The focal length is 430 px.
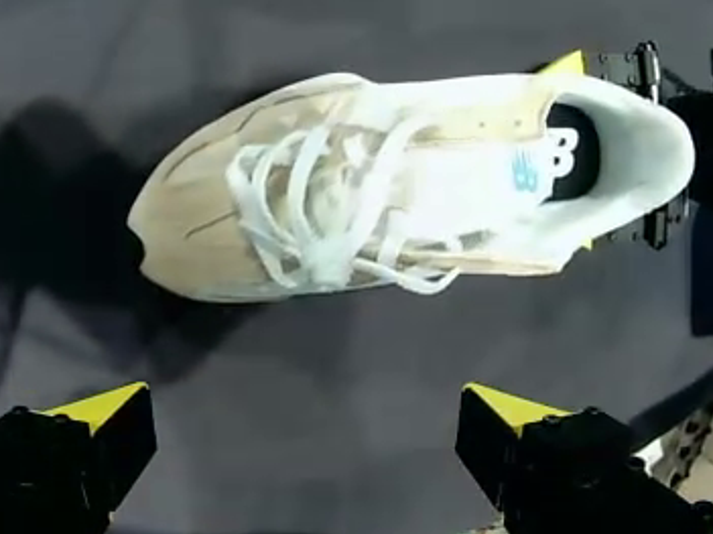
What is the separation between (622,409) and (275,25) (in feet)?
1.488

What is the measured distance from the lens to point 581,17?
0.823 feet

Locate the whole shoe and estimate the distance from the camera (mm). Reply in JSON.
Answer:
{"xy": [395, 189], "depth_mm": 155}

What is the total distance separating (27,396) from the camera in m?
0.239

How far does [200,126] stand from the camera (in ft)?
0.725

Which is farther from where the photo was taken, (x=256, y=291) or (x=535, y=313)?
(x=535, y=313)

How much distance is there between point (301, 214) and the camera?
15.4cm

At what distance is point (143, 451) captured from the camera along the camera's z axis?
0.313 ft

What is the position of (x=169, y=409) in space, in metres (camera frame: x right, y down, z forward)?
(-0.124, 0.100, 0.262)

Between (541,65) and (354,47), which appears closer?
(354,47)

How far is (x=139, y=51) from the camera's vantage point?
0.658ft

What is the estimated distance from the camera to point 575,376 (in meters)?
0.330

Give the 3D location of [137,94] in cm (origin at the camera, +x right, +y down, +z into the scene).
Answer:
(-12.4, -9.8, 20.8)

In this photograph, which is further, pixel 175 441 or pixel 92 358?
pixel 175 441

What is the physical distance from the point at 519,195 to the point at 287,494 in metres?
0.270

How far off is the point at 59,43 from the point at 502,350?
1.196 feet

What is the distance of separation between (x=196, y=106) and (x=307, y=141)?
0.103 meters

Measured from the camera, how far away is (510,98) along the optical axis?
6.38 inches
